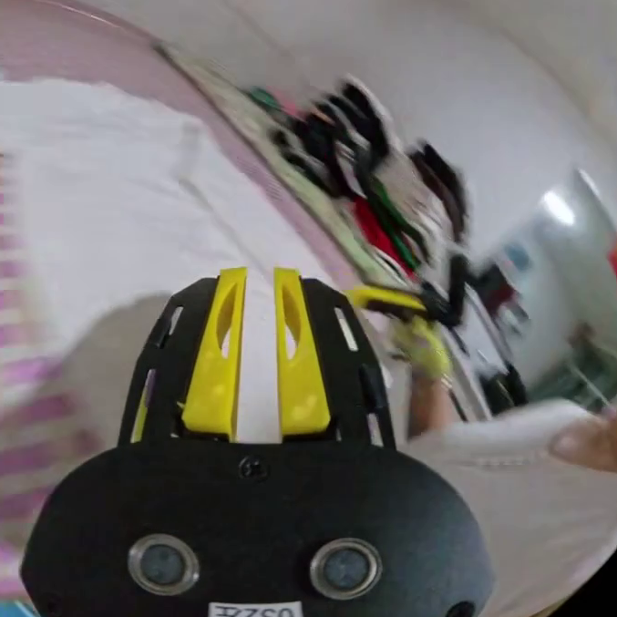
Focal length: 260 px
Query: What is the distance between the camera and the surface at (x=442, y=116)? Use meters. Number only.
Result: 1.45
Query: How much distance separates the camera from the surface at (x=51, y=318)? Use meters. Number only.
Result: 0.12
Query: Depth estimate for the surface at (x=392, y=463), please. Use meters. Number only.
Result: 0.06
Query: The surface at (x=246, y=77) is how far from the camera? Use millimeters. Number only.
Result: 1399
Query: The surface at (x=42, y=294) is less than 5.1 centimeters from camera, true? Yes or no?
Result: No
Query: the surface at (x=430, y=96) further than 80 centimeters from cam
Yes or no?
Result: Yes
